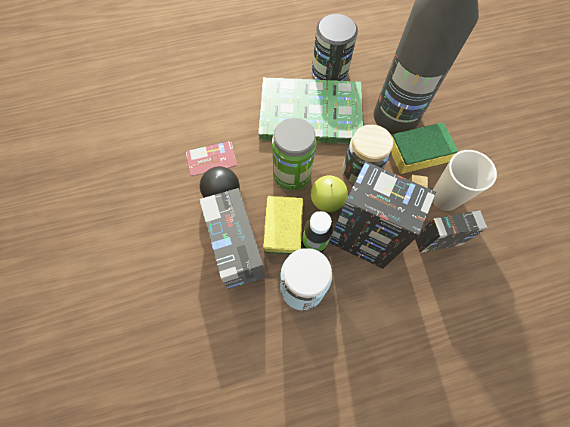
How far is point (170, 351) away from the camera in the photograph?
0.562m

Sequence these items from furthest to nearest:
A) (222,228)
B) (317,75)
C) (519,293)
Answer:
(317,75) > (519,293) > (222,228)

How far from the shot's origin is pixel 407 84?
59.7 centimetres

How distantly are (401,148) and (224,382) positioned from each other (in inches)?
18.76

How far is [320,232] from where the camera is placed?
0.540 meters

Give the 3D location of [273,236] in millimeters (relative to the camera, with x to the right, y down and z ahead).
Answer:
(-19, 36, 604)

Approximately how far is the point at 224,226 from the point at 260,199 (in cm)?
12.3

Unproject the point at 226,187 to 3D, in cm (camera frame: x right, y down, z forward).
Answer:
(-9.5, -4.3, 60.1)

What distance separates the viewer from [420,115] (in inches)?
26.37

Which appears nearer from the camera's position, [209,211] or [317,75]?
[209,211]

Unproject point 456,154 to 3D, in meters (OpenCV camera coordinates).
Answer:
(0.264, -0.091, 0.580)

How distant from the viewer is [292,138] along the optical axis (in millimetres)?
556

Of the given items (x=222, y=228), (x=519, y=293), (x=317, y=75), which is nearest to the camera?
(x=222, y=228)

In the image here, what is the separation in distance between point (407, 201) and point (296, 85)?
37.0cm

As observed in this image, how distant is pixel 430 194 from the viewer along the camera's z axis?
0.478 metres

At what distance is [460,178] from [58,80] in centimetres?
79.2

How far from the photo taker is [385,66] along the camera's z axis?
777 mm

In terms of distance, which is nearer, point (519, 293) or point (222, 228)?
point (222, 228)

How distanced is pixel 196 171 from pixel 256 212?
13.5 centimetres

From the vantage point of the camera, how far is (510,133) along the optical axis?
719 mm

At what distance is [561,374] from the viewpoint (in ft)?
1.838

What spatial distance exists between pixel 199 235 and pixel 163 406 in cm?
25.9
